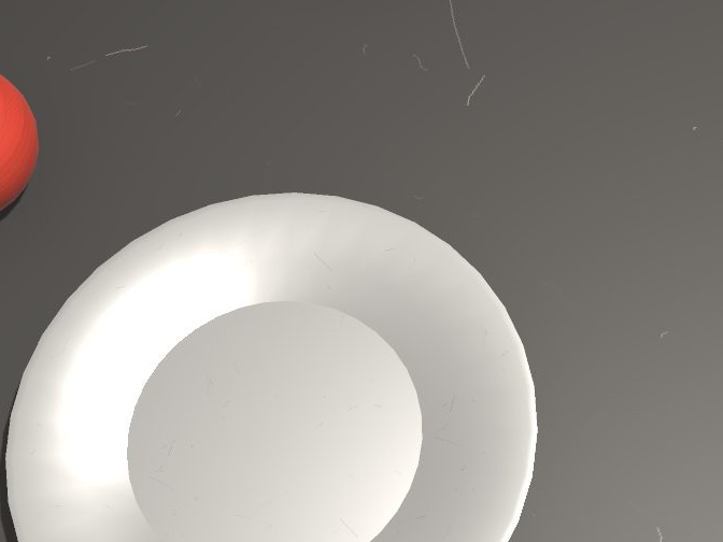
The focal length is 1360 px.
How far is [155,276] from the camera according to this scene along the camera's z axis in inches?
21.14

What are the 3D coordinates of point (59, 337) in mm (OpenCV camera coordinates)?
(-116, 25, 526)

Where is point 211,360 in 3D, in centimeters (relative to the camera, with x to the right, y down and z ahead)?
(-5.8, 3.5, 52.6)

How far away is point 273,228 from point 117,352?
0.077 m

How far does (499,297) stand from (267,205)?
0.099 m

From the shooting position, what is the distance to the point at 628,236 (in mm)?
535

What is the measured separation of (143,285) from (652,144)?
212 millimetres

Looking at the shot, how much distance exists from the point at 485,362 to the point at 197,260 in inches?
4.82

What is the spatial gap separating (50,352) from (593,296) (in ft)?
0.688

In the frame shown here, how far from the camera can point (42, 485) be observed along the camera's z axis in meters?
0.500

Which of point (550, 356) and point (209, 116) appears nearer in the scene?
point (550, 356)

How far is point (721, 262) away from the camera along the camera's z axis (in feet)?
1.721

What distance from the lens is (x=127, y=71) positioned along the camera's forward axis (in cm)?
60.2

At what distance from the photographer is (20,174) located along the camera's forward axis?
549 millimetres

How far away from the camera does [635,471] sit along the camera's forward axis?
49.0cm

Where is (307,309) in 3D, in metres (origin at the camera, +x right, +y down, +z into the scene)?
(-0.021, 0.015, 0.532)

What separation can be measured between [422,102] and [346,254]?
0.084 m

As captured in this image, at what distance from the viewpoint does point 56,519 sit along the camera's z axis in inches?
19.44

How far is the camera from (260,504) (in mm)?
497
